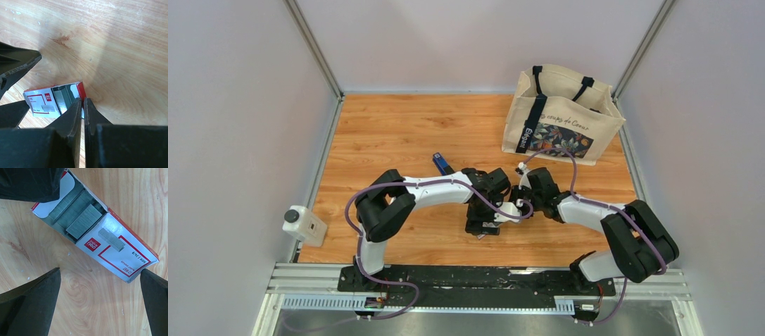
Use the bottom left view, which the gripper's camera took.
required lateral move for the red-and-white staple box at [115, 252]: right
